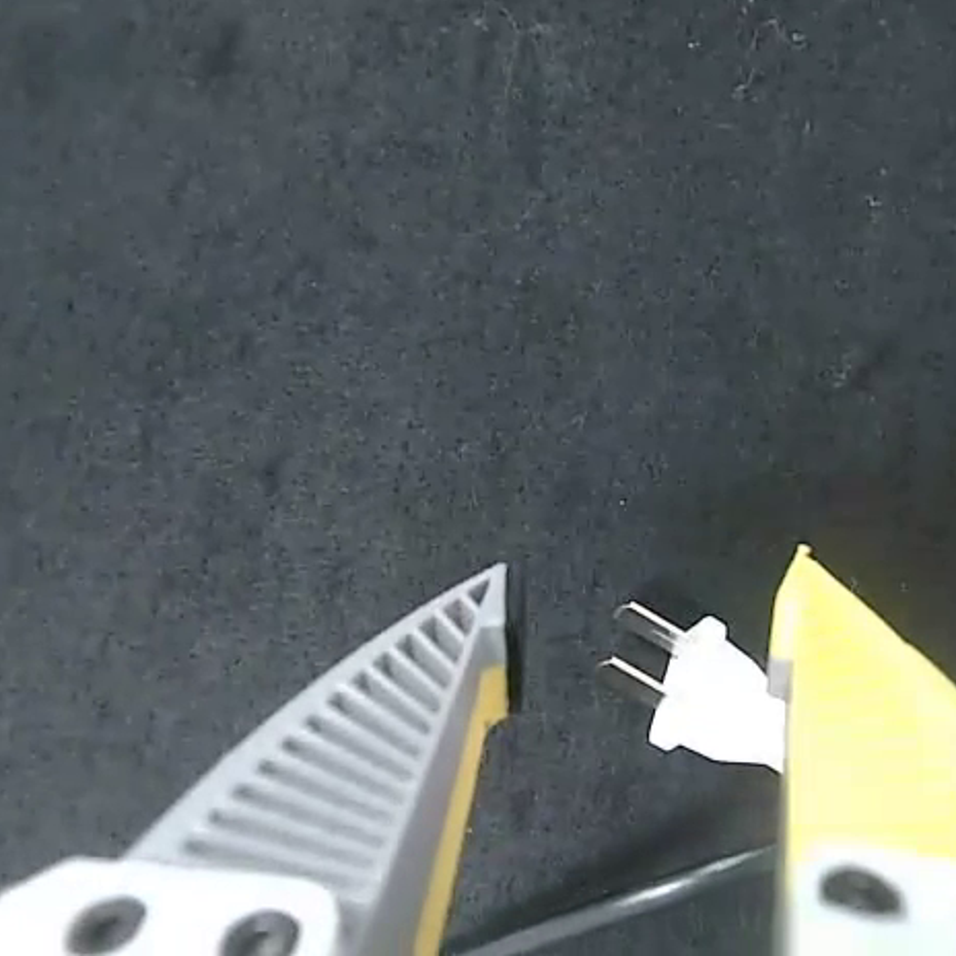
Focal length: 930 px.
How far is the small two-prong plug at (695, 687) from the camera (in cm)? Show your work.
Actual size ≈ 2.3 cm
Endpoints: (684, 746), (709, 617)
Apparent size = √((709 − 684)² + (746 − 617)²) = 131 px
Depth = focal length × actual size ÷ apparent size = 930 × 2.3 ÷ 131 = 16.3 cm
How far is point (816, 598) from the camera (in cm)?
11.1
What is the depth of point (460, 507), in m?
0.182
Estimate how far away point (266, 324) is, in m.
0.185
